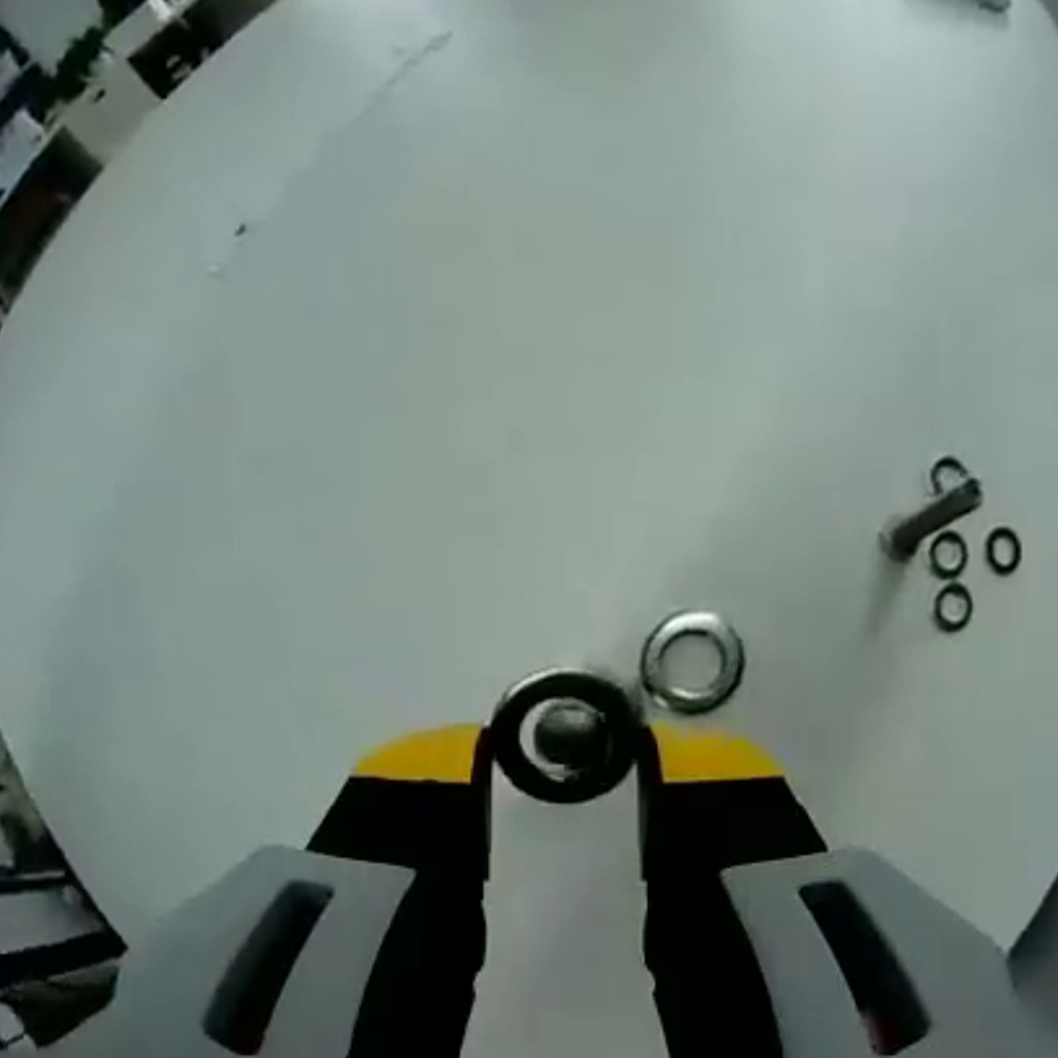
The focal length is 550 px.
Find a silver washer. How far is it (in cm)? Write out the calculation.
Pixel: (710, 627)
Edge pixels: (656, 697), (730, 623)
Size in the image = sqrt((730 - 656)^2 + (697 - 623)^2) = 105 px
Physical size ≈ 3.7 cm
Distance = focal length * physical size / size in the image = 550 * 3.7 / 105 = 19.4 cm
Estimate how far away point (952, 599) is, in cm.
16.8
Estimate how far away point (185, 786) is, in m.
0.210
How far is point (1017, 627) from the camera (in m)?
0.157
